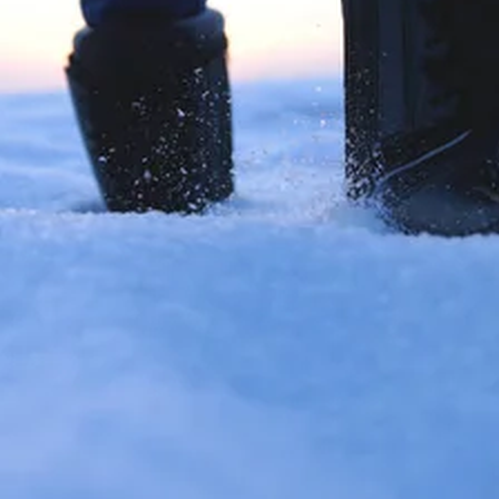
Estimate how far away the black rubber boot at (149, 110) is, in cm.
148.5
